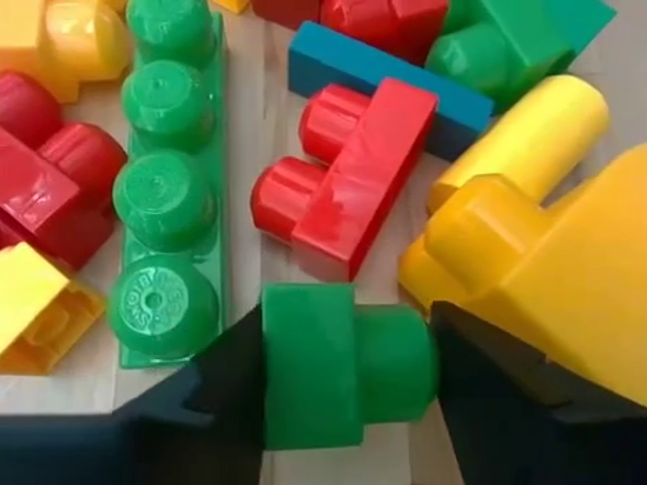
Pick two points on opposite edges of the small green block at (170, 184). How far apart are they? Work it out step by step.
True span ≈ 3.3 cm
Endpoints: (115, 184), (226, 184)
Span in the image = 226 - 115 = 111 px
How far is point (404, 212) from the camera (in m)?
0.164
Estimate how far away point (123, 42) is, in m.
0.163
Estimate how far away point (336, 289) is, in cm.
8.9
